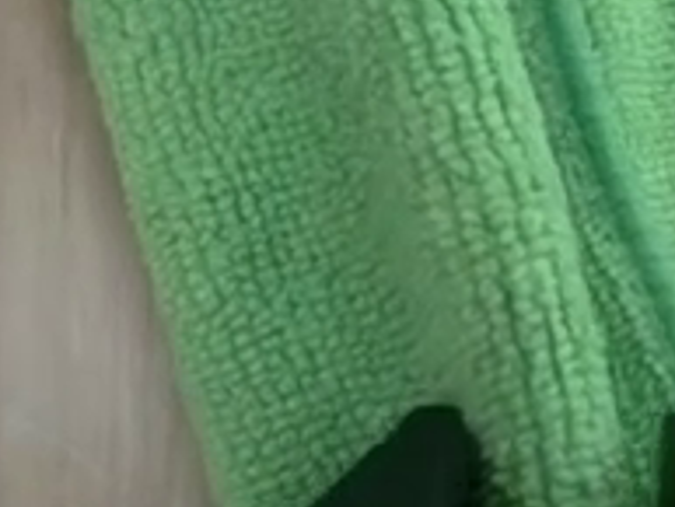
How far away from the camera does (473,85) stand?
0.107 meters

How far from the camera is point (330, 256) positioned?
0.114 metres

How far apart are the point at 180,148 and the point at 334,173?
0.016 meters

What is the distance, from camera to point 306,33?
0.119 m

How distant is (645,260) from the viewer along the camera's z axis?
11.8cm

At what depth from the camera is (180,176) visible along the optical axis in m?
0.117

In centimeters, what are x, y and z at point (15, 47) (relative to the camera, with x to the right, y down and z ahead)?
(-3.3, -2.2, 12.3)

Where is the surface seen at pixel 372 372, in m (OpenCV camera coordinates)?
(0.004, 0.012, 0.111)

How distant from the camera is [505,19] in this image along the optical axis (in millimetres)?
111

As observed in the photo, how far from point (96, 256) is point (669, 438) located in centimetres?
6.0

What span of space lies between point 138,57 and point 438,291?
40 mm

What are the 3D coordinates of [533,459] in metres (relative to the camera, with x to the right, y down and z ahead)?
(0.018, 0.018, 0.100)

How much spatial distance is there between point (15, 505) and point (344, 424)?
3.3 cm

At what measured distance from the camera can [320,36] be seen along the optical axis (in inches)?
4.60

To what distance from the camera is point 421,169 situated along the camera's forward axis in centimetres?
10.7

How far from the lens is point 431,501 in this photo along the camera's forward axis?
0.086m
